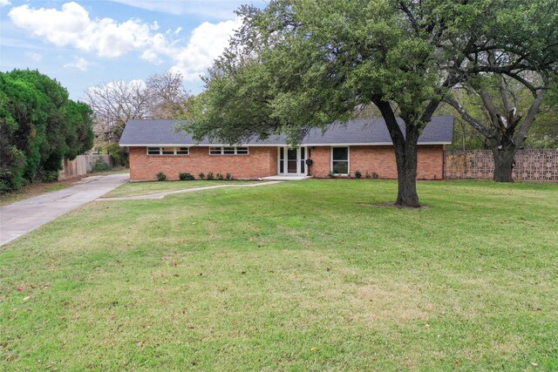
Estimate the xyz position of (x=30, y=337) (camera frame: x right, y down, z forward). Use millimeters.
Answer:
(-2348, 1431, 3758)

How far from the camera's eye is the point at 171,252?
7.00m

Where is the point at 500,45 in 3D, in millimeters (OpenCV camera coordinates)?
(5887, -3724, 10570)

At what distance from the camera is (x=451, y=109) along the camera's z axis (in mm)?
31156

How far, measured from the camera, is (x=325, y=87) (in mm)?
9656

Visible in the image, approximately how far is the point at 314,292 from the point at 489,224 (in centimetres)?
627

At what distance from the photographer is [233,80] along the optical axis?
39.5ft

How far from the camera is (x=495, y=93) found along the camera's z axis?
2209 cm

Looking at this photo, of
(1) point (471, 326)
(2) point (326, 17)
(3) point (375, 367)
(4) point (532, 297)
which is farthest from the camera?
(2) point (326, 17)

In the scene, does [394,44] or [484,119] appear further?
[484,119]

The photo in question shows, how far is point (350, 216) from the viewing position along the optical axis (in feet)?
34.2

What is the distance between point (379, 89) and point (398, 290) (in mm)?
5882

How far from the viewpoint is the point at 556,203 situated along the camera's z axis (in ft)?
42.4

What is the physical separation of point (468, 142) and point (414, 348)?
3050cm

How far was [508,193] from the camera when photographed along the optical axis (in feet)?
52.2

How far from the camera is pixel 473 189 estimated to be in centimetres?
1770

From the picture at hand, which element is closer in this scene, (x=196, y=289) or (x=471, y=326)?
(x=471, y=326)

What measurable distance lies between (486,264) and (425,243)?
1.42m

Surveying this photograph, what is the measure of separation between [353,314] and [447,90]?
7669 mm

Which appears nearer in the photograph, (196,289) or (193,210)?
(196,289)

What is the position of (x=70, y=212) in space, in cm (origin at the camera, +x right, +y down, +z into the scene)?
(-624, 78, 1191)

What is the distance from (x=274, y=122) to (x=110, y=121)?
121 feet

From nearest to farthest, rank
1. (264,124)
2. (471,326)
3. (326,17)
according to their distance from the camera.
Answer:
1. (471,326)
2. (326,17)
3. (264,124)
